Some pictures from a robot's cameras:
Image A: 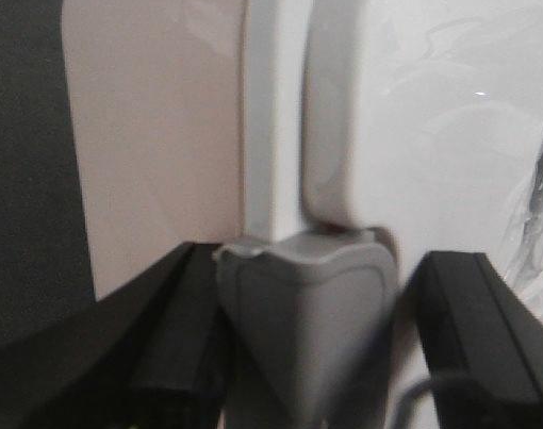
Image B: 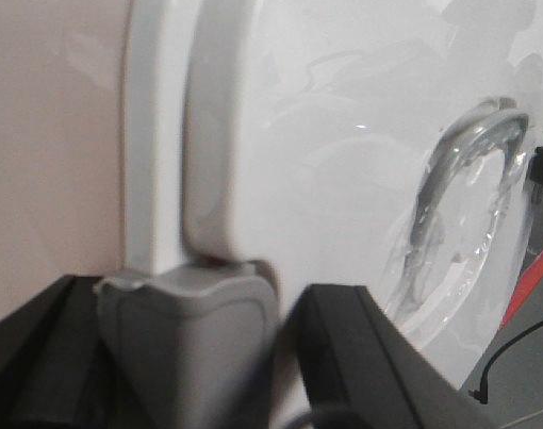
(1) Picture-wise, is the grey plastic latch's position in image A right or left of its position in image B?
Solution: right
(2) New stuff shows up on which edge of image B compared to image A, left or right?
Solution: right
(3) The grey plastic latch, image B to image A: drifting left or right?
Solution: right
